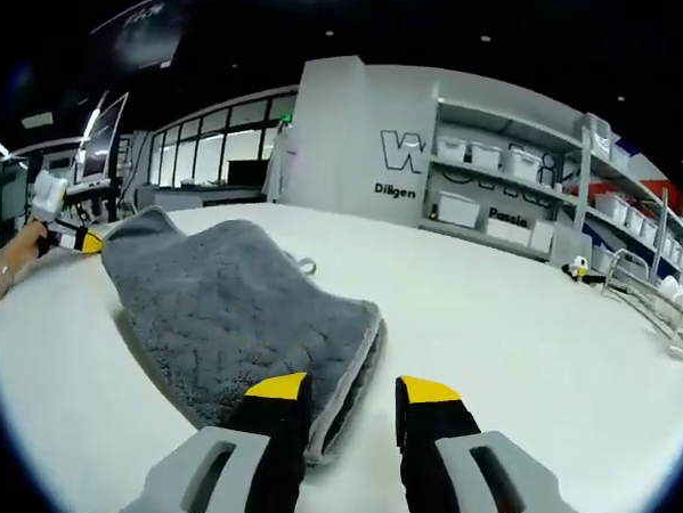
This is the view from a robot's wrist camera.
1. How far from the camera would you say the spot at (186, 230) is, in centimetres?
47.4 centimetres
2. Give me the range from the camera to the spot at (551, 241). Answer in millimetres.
1628 millimetres
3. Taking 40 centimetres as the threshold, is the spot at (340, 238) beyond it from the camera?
Yes
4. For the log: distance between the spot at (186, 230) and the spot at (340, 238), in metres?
0.368 metres
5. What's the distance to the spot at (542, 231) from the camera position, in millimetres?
1654 millimetres
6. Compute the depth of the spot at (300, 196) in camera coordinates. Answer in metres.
2.836 metres
